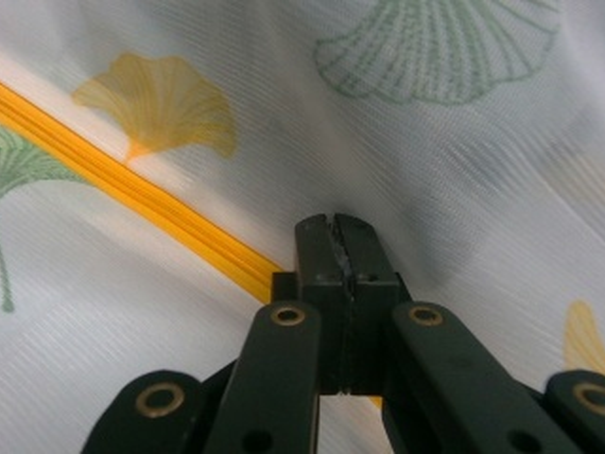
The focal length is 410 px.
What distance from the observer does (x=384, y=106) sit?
0.083 metres

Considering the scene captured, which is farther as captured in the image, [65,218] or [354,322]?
[65,218]

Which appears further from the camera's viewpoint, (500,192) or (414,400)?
(500,192)

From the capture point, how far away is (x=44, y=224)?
12.4cm

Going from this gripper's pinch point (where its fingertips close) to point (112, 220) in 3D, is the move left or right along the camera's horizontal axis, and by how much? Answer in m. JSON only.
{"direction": "left", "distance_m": 0.067}

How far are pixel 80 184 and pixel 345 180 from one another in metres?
0.089

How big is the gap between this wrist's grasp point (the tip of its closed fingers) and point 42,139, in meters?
0.100

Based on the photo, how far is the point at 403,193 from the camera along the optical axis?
0.090 metres

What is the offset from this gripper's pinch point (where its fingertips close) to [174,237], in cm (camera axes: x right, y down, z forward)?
(-4.7, -0.3, 1.6)

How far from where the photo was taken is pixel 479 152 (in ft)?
0.275

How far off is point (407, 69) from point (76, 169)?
0.352 ft

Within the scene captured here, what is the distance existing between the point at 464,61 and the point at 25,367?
131 mm

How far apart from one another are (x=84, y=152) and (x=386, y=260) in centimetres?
10.6

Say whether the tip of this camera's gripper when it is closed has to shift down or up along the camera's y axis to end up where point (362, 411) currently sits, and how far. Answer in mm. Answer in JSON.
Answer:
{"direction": "down", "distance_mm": 35}

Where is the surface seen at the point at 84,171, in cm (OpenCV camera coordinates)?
(-7.1, -1.8, 13.1)

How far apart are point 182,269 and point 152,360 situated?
26mm

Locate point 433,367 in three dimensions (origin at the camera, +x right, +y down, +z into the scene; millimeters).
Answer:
(18, 20, 58)

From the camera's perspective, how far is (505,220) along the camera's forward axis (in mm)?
89

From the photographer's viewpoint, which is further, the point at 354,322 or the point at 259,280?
the point at 259,280

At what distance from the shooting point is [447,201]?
88 millimetres

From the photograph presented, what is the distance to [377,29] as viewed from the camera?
7.7 cm

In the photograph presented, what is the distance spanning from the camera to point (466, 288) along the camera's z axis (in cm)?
9.4

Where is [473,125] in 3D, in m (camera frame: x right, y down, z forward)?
(0.034, -0.020, 0.082)

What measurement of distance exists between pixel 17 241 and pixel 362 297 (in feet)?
0.349

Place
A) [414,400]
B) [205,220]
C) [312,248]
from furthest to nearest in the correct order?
[205,220]
[312,248]
[414,400]

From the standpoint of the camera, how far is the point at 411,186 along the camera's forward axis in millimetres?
88

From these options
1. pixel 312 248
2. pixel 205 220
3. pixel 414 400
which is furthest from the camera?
pixel 205 220
